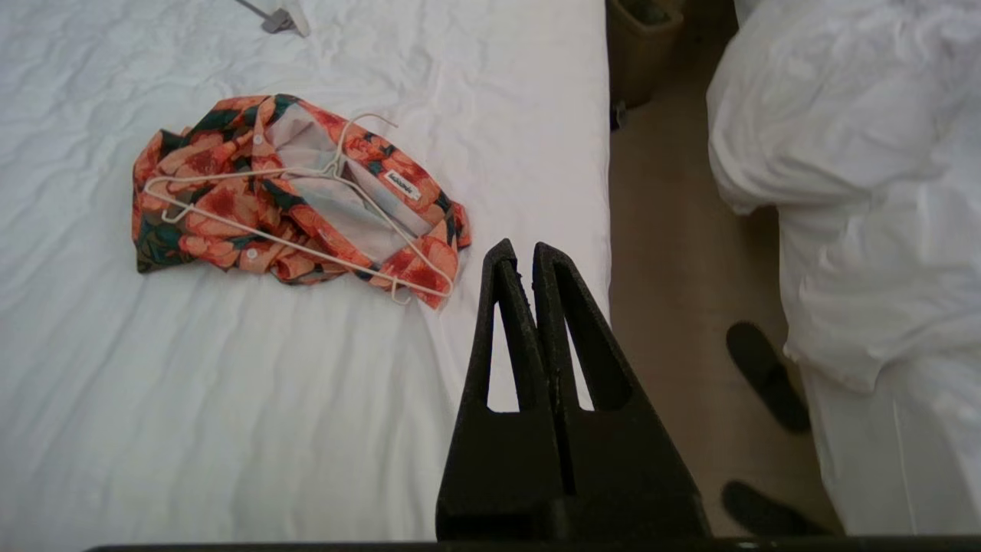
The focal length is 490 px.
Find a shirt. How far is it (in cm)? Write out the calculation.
Position in the image: (223, 206)
Opposite edges: (132, 173), (466, 215)
Apparent size = √((466 − 132)² + (215 − 173)²) = 337 px
Real size ≈ 42.5 cm
Depth = focal length × real size ÷ apparent size = 490 × 42.5 ÷ 337 = 61.8 cm
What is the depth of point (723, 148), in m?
1.066
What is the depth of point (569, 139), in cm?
75.0
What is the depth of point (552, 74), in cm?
82.1
